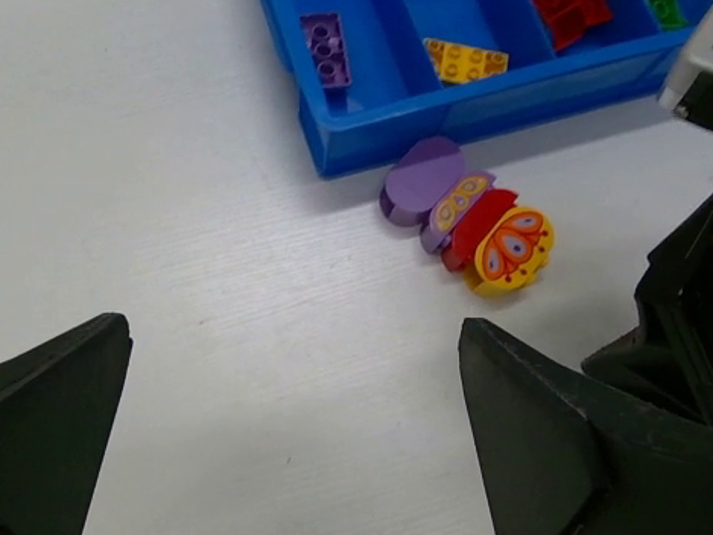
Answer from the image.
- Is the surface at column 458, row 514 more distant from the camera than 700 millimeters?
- nope
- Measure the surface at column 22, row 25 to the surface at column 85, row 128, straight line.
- 106 millimeters
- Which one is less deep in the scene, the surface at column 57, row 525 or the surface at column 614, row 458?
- the surface at column 614, row 458
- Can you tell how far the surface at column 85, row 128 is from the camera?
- 426 millimeters
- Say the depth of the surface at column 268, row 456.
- 384 millimeters
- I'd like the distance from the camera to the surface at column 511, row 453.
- 112 millimeters
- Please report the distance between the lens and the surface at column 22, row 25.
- 441 millimeters
